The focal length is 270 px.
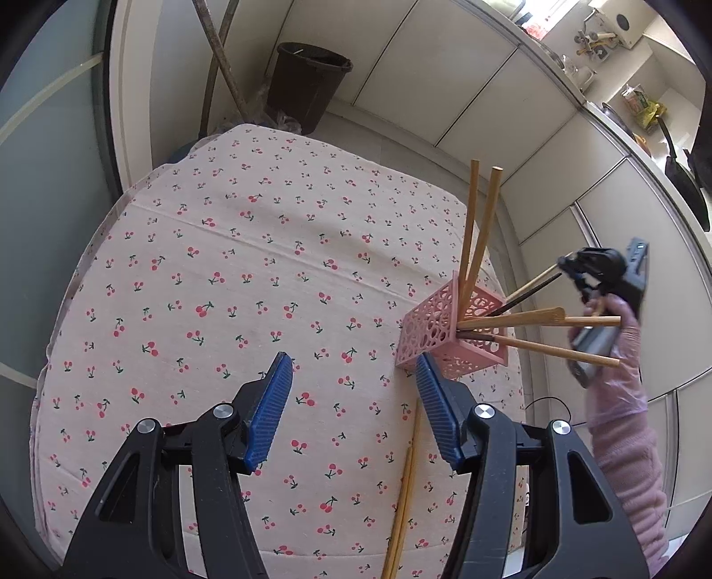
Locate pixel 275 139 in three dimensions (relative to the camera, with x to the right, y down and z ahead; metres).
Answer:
(-0.129, -0.245, 0.383)

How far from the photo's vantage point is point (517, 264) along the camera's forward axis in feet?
3.267

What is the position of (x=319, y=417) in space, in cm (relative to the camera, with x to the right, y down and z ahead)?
(-3.3, 11.7, 23.4)

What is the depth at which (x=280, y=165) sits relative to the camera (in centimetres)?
35.5

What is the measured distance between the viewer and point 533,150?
0.944 metres

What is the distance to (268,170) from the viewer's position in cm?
34.1

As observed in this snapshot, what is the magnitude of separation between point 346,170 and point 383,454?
0.392 metres

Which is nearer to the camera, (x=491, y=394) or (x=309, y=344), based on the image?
(x=309, y=344)

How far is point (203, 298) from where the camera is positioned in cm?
23.6

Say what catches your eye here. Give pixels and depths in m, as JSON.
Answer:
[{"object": "cherry-print tablecloth", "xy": [249, 275], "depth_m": 0.268}, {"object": "pink perforated basket", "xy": [427, 330], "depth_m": 0.262}, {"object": "dark bin", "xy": [311, 83], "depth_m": 0.645}]

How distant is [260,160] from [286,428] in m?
0.342

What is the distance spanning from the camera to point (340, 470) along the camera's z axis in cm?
21.6

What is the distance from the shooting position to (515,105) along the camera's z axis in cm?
79.0

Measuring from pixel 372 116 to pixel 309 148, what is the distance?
78.0 cm

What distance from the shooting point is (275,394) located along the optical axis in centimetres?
9.1

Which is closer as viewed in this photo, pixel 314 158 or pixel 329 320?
pixel 329 320

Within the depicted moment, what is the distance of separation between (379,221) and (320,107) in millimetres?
659

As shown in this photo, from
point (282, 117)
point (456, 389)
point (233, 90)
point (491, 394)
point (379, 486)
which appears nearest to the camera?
point (456, 389)
